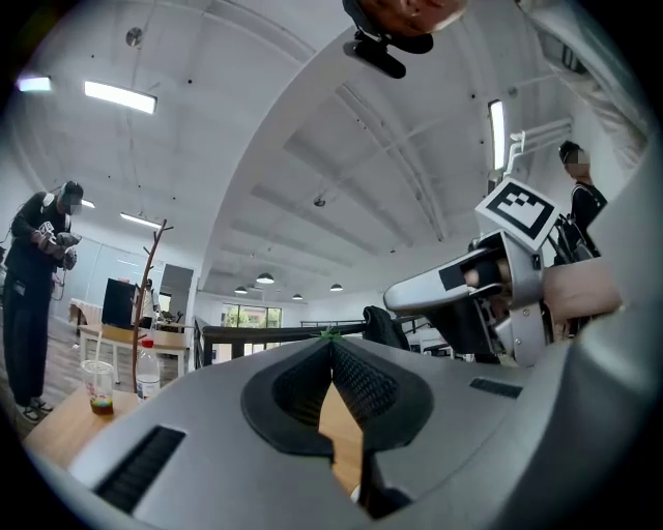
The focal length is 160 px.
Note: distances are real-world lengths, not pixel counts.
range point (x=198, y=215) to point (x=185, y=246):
1629 millimetres
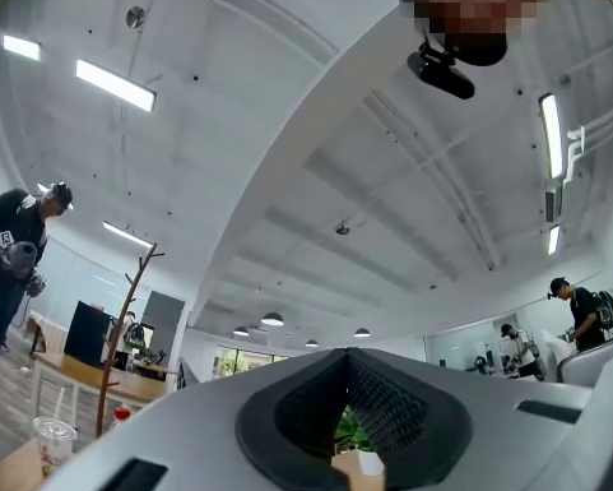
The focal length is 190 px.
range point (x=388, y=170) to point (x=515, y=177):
2142 millimetres
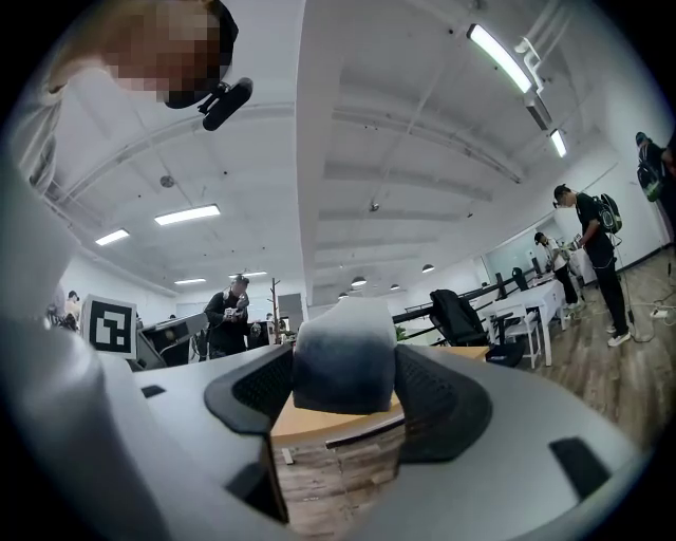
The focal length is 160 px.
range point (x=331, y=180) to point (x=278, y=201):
1271 millimetres
